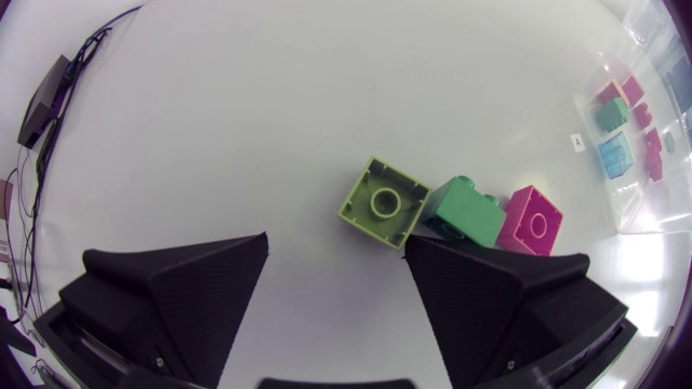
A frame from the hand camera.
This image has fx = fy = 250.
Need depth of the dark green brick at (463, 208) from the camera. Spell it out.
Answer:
Ten centimetres.
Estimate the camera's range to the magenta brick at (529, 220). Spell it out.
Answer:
Nine centimetres.
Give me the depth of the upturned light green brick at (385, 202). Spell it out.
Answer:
Eleven centimetres.
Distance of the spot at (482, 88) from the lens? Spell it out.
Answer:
Fourteen centimetres.
